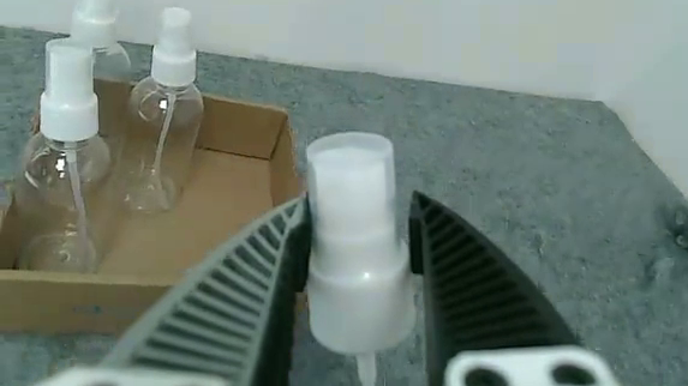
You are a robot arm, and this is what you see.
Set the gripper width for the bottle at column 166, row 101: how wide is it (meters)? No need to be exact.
0.04 metres
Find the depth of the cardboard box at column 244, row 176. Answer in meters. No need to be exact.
0.42 metres
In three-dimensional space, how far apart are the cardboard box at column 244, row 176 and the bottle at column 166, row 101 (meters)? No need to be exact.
0.11 metres
